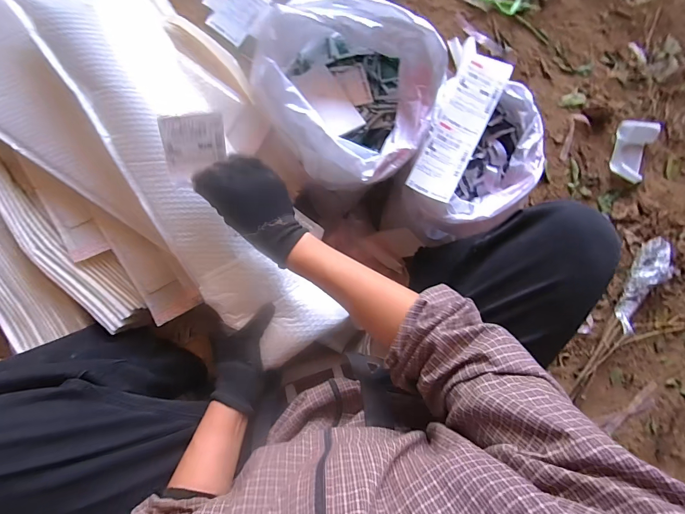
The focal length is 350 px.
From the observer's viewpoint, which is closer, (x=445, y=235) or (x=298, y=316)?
(x=298, y=316)

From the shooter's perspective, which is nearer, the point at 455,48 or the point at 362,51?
the point at 362,51

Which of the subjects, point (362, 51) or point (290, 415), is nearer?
point (290, 415)

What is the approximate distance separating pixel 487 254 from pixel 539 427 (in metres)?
0.255

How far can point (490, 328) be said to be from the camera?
346 millimetres

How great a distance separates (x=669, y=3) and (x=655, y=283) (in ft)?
2.201

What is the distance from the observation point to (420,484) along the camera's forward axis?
25.0cm

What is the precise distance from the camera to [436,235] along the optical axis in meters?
0.673

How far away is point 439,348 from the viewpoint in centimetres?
34.0

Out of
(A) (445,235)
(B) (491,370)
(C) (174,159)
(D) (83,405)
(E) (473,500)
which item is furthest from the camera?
(A) (445,235)

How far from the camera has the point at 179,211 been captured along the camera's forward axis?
48.8cm

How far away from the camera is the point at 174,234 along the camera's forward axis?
1.600 feet

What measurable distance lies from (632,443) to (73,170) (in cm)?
135.1

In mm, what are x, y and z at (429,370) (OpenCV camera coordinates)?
(88, 114, 348)

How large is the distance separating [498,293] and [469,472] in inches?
9.88

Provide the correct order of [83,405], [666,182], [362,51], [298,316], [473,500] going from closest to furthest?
[473,500]
[83,405]
[298,316]
[362,51]
[666,182]

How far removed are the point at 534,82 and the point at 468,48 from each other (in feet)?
0.608

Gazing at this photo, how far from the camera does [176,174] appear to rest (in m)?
0.455

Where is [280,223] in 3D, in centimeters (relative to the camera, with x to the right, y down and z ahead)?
(-7.4, -3.9, 41.4)

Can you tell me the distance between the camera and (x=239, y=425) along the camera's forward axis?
0.430 meters

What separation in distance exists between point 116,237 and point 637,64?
119.1 centimetres

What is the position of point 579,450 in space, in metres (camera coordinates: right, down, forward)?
(0.153, 0.125, 0.225)

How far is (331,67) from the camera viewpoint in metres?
0.606
